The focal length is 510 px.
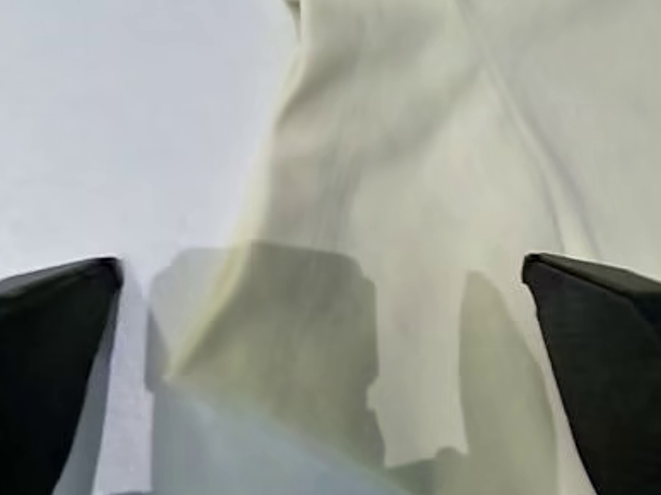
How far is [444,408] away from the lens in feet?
0.402

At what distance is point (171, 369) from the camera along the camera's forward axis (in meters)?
0.103

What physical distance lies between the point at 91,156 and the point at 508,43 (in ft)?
0.409

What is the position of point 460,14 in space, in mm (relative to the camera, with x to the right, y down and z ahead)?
(38, -68, 152)

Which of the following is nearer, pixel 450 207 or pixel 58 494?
pixel 58 494

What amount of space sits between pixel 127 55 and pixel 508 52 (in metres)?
0.110

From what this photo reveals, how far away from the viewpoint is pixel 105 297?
0.092 meters

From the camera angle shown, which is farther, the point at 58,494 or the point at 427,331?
the point at 427,331

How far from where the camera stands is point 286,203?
0.117m

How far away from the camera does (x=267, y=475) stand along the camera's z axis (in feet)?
0.346

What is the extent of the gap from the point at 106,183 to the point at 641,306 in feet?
0.319

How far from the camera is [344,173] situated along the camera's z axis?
0.124 meters

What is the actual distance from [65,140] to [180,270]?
0.110ft

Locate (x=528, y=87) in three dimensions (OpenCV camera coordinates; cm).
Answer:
(6.2, -5.0, 16.1)

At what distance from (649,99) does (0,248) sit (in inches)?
8.17

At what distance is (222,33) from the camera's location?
0.403 feet

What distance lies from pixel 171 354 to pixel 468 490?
7.7 centimetres

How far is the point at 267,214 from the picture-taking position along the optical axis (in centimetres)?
11.5

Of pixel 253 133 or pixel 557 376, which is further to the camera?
pixel 253 133

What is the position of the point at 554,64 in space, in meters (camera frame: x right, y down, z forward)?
(0.074, -0.061, 0.169)

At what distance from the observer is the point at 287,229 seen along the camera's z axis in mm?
115
